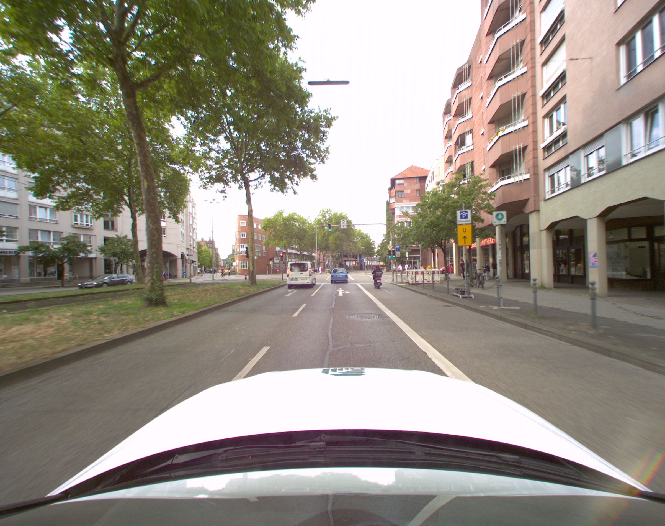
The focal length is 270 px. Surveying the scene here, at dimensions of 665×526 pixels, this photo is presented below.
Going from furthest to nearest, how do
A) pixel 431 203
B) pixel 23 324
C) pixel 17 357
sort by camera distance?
pixel 431 203, pixel 23 324, pixel 17 357

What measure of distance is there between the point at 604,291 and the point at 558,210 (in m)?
4.07

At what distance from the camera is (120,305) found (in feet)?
30.4

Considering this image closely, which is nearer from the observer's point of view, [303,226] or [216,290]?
[216,290]

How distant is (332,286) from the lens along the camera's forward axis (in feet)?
68.1

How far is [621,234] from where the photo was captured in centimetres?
1300

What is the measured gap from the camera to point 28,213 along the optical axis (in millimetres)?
30981

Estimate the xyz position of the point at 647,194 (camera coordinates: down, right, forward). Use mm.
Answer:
(-2084, 9807, 8086)

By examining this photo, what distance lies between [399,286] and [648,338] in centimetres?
1488

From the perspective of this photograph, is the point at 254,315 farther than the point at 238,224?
No

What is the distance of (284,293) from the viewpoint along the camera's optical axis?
52.2 feet

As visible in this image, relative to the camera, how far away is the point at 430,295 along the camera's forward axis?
1337 centimetres

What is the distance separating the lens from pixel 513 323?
271 inches

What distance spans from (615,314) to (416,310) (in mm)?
5102

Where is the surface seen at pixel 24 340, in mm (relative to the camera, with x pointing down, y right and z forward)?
(1505, -6022, 5421)

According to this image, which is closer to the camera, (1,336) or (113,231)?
(1,336)

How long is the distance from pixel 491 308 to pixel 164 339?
30.2 ft

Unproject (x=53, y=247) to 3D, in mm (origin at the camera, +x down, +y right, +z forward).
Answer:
(-1583, -29885, 29681)

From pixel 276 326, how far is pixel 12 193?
134 ft

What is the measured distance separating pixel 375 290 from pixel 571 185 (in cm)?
1080

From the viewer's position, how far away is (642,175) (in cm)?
827

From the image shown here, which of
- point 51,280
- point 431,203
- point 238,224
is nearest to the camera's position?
point 431,203

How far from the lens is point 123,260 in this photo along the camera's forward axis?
3603 centimetres
